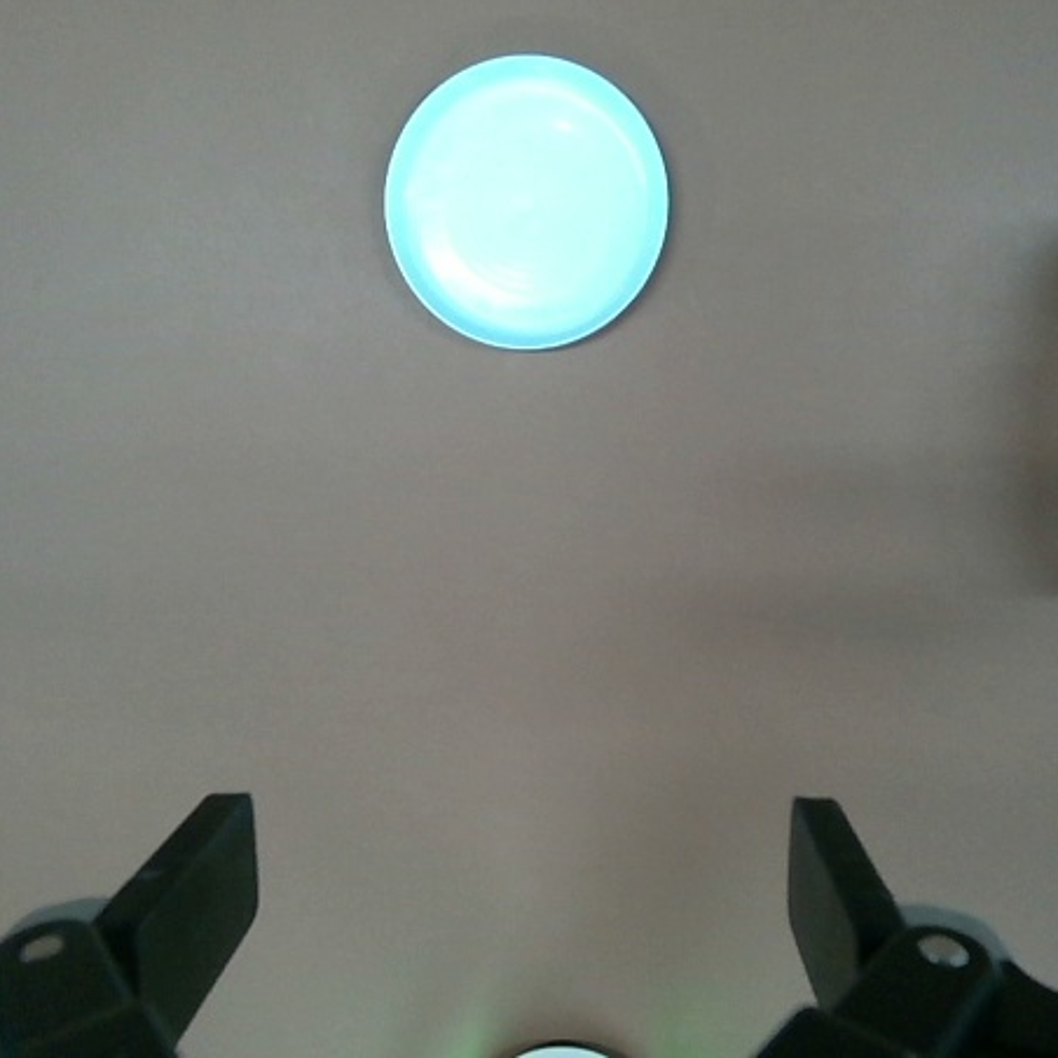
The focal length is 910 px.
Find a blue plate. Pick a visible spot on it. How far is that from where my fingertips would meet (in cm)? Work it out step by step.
Where the fingertips would meet: at (521, 849), depth ~ 16.4 cm
Blue plate: at (527, 190), depth ~ 59.9 cm
Forward = object depth - fingertip depth = 59.9 - 16.4 = 43.5 cm
Right of the fingertips ~ -2.3 cm
Down from the fingertips ~ -27.1 cm
Distance = sqrt(forward**2 + right**2 + down**2) = sqrt(43.5**2 + (-2.3)**2 + (-27.1)**2) = 51.3 cm
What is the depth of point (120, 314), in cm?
62.9
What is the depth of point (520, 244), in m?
0.605
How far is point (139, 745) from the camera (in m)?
0.681
